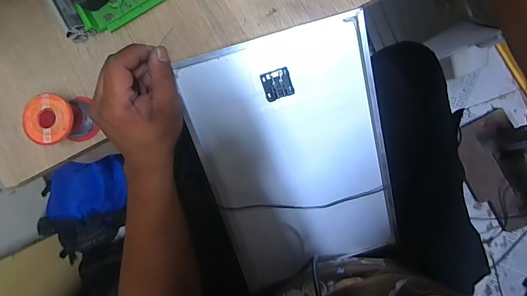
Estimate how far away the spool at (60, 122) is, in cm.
33.4
